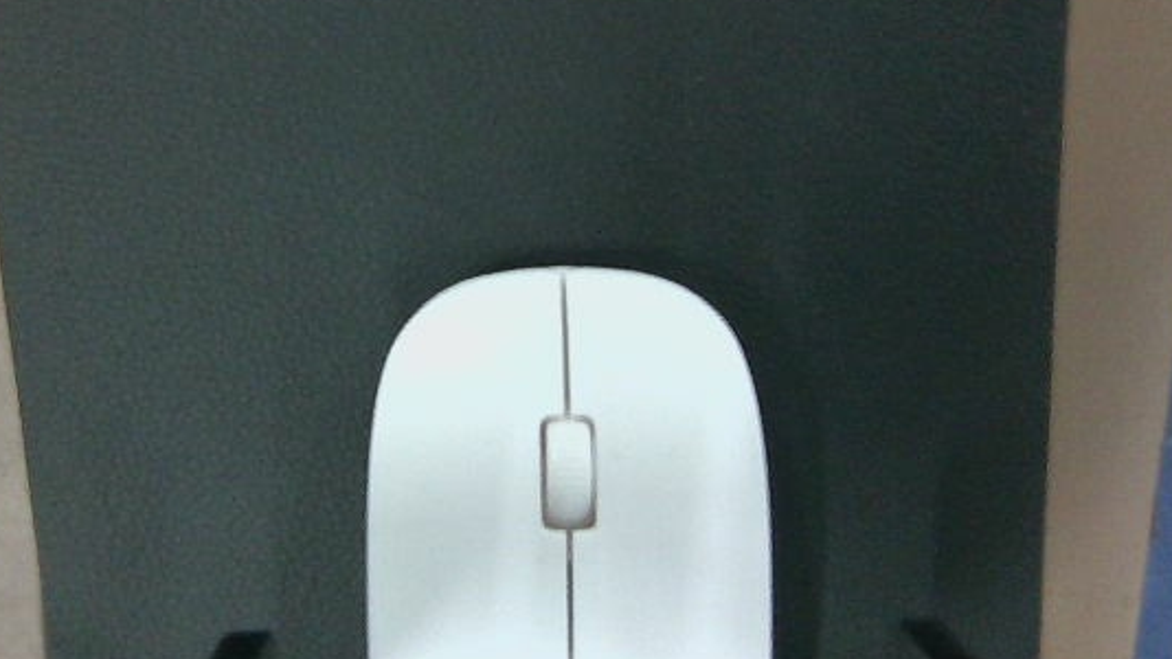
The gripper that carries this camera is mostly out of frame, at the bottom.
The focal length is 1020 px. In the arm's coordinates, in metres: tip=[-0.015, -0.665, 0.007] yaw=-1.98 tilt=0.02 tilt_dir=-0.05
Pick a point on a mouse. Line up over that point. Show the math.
Mouse: at (567, 526)
Where the gripper would land: (576, 653)
Gap right in the picture ≈ -0.002 m
Gap up in the picture ≈ 0.027 m
Picture right, in the arm's axes = (cos(yaw), sin(yaw)) = (cos(-1.98), sin(-1.98)) = (-0.398, -0.917)
Picture up, in the arm's axes = (-sin(yaw), cos(yaw)) = (0.917, -0.398)
Move = gap right × picture right + gap up × picture up = -0.002 × (-0.398, -0.917) + 0.027 × (0.917, -0.398) = (0.026, -0.009) m
New position = tip + move = (-0.015, -0.665) + (0.026, -0.009) = (0.011, -0.674) m
Length of the move = √(0.026² + (-0.009)²) = 0.028 m
Lined up to begin with (within 0.02 m)? 0.028 ≥ 0.02, so no
